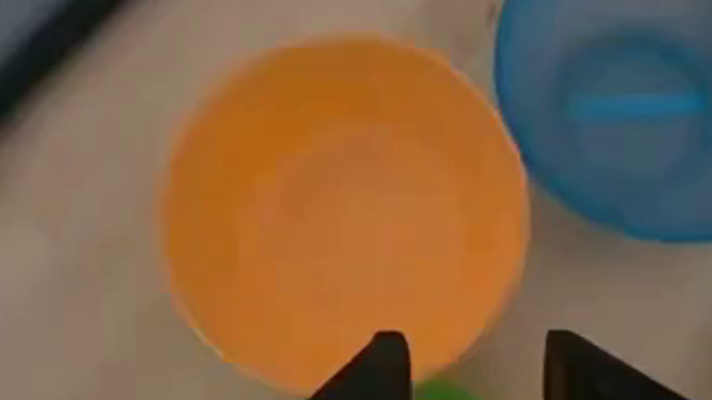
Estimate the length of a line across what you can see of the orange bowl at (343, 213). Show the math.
Physical size: about 16.6 cm
Opposite edges: (164, 235), (528, 187)
Apparent size = sqrt((528 - 164)^2 + (235 - 187)^2) = 367 px
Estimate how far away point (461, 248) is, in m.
0.366
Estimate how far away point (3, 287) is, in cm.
37.7
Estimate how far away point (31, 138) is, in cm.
39.1
